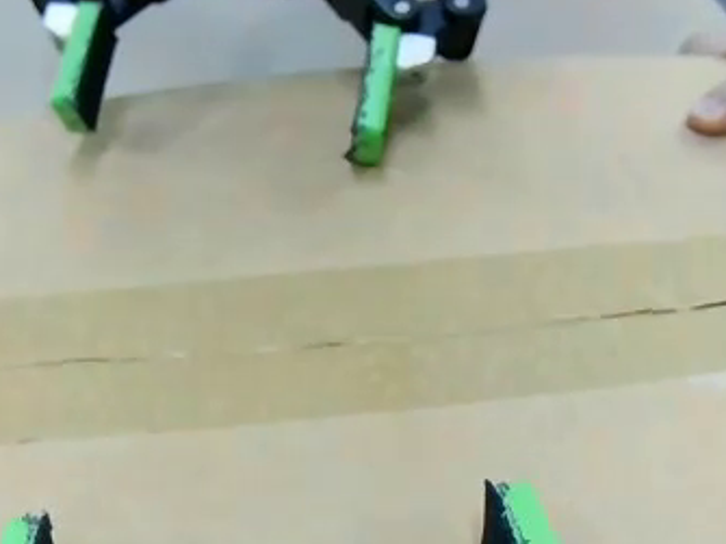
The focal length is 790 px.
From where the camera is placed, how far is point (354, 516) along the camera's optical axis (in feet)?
0.490

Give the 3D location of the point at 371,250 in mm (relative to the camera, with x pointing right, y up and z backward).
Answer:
(2, 6, -211)

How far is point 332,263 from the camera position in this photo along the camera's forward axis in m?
0.208

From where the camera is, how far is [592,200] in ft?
0.743

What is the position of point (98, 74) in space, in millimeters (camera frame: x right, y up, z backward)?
(-84, 65, -241)

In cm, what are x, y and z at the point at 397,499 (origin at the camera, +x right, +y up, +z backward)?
(0.8, -4.5, -15.2)

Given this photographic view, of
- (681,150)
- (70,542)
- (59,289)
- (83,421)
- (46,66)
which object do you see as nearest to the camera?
(70,542)

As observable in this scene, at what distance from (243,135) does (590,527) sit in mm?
162

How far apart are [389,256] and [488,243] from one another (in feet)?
0.091

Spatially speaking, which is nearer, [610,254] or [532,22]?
[610,254]

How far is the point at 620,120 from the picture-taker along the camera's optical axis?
255 millimetres

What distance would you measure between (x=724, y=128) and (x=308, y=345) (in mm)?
165

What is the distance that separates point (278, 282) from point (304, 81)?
9.9 centimetres

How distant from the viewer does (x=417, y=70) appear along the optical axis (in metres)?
0.240

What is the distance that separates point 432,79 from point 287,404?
0.145 meters

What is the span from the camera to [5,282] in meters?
0.198

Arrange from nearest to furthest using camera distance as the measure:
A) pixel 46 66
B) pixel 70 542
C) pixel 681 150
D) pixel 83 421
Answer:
1. pixel 70 542
2. pixel 83 421
3. pixel 681 150
4. pixel 46 66

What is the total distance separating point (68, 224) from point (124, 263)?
28mm

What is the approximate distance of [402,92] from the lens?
26.5 cm

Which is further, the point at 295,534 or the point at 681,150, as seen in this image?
the point at 681,150

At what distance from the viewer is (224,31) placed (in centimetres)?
51.1

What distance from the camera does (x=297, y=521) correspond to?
0.149 metres
